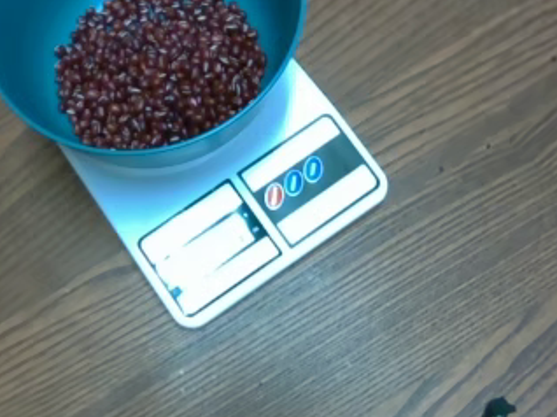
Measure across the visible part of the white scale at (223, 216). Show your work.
Real size ≈ 15.3 cm
Edge pixels: (124, 242), (331, 104)
Size in the image = √((331 − 124)² + (242 − 104)²) = 249 px
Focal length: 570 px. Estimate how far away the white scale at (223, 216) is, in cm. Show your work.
Distance = focal length × real size ÷ size in the image = 570 × 15.3 ÷ 249 = 35.0 cm
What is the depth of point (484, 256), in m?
0.34
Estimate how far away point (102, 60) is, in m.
0.35
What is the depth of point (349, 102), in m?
0.37
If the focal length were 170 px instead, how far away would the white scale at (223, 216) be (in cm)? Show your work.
Distance = focal length × real size ÷ size in the image = 170 × 15.3 ÷ 249 = 10.4 cm
